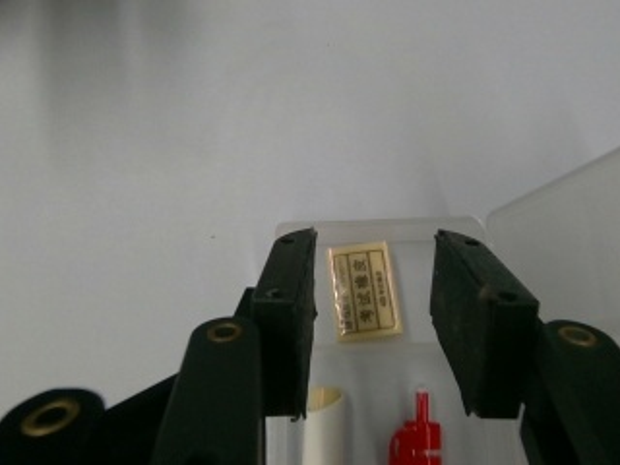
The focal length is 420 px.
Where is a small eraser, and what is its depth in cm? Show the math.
Pixel: (365, 291)
Edges: (356, 245), (371, 335)
Apparent size = sqrt((371 - 356)^2 + (335 - 245)^2) = 91 px
True size ≈ 3.1 cm
Distance = focal length * true size / apparent size = 420 * 3.1 / 91 = 14.3 cm
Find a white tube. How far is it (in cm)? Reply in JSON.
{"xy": [326, 427], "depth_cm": 13.1}
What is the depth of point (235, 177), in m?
0.175
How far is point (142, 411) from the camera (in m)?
0.063
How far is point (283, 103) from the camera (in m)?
0.186
